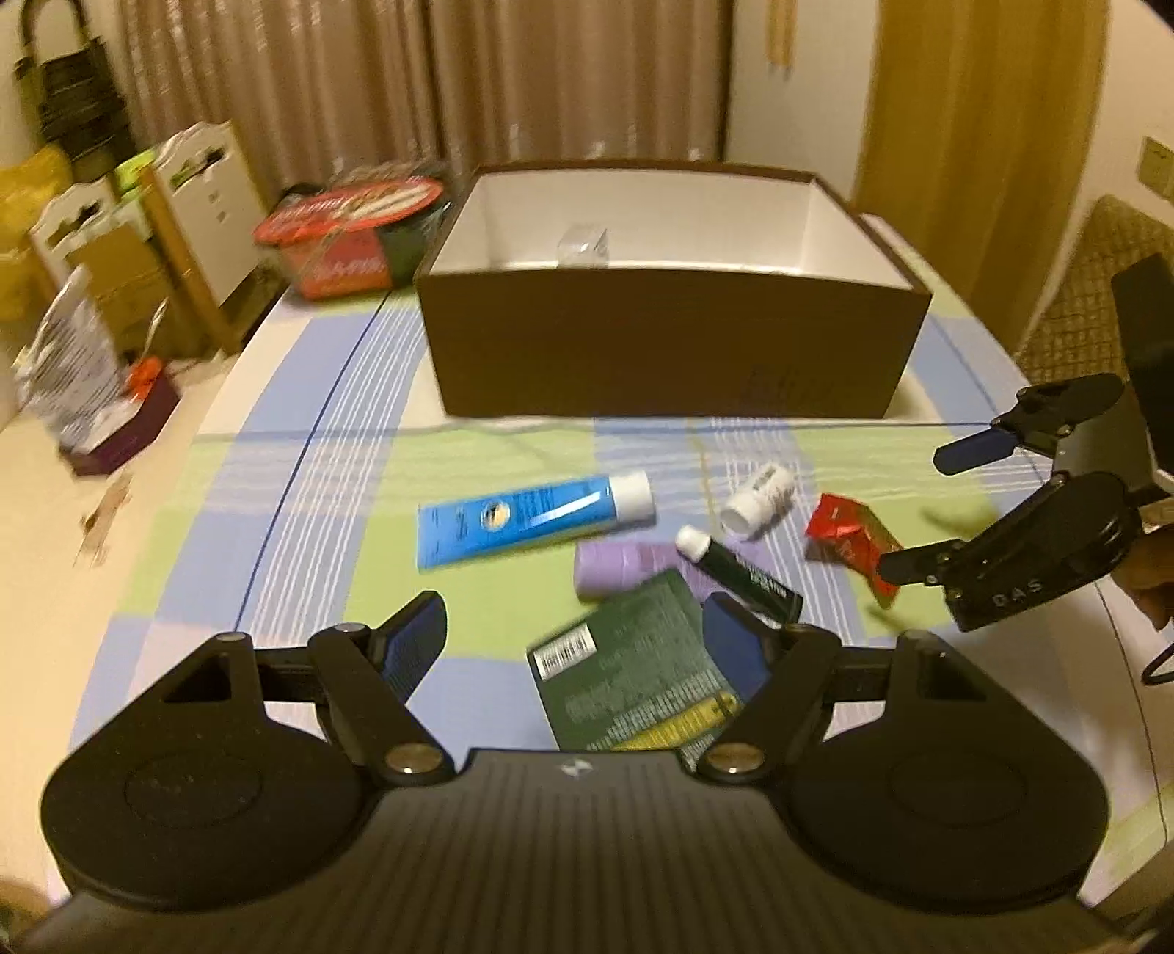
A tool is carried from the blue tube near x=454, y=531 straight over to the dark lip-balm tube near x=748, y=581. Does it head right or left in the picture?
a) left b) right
b) right
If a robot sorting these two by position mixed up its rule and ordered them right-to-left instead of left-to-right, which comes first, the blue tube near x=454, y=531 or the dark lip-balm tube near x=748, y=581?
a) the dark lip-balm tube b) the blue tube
a) the dark lip-balm tube
